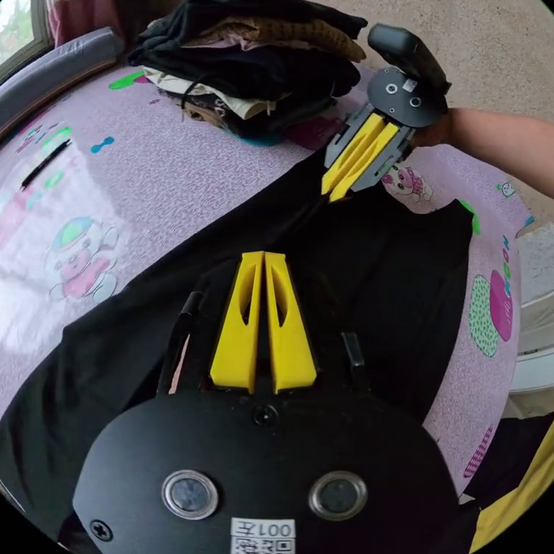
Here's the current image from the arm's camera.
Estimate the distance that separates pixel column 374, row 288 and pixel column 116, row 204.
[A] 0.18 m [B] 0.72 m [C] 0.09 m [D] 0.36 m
D
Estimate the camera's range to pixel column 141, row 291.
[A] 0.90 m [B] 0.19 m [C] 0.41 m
B
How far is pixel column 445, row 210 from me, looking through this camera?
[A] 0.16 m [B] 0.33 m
B
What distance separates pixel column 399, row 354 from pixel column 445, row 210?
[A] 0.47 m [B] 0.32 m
B
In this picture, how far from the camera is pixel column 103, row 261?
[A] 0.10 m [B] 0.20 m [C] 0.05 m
B
